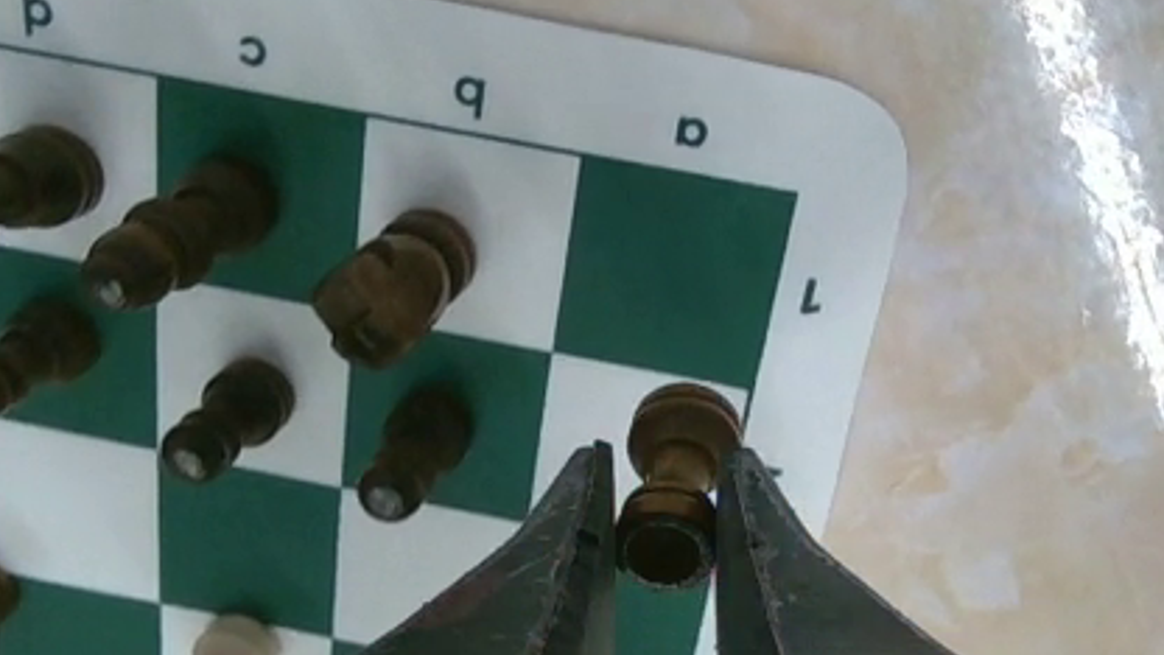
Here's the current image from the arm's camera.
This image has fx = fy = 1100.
Which horizontal direction does the board at column 678, row 214 take toward the dark pawn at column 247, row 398 in this image, right or left?
Answer: left
Is the dark pawn less than 3 cm wide?
Answer: yes
The dark pawn is the goal: which vertical direction on screen gets the board at column 678, row 214 there?
Answer: down
